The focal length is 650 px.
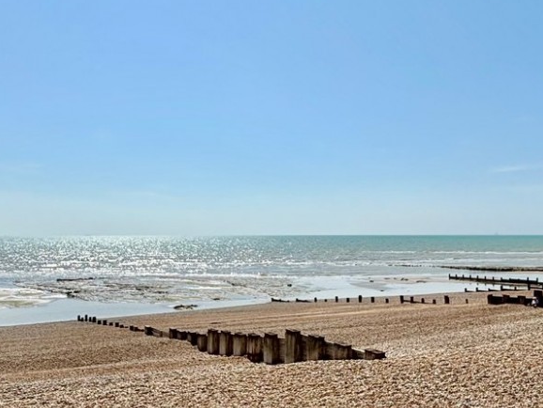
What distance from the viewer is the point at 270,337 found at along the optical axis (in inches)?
536

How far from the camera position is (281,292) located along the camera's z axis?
45853mm

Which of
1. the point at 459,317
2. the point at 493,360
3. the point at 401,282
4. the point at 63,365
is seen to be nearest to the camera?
the point at 493,360

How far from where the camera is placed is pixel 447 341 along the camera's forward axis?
1511cm

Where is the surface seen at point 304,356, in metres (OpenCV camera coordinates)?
(0.71, 3.23, 13.41)

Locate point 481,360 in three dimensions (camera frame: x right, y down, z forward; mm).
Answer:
(3821, 2876, 11582)

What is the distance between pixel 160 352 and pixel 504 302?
610 inches

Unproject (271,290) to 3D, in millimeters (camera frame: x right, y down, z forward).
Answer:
(81, 6575, 48211)

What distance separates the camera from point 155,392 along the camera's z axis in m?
10.4

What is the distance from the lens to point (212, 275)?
64.4 m

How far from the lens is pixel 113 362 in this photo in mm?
15573

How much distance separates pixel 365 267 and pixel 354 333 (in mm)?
56426

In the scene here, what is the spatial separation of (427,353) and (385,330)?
21.7 ft

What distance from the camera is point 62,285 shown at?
180ft

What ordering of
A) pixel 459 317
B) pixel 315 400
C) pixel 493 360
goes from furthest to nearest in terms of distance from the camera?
1. pixel 459 317
2. pixel 493 360
3. pixel 315 400

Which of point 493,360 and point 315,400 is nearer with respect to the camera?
point 315,400

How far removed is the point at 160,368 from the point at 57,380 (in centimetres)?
225

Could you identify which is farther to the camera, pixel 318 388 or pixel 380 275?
pixel 380 275

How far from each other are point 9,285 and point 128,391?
1902 inches

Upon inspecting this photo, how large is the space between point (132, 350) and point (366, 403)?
9577 mm

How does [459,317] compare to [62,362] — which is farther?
[459,317]

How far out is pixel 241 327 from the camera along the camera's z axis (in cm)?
2326

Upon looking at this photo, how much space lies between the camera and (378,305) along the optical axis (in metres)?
30.3
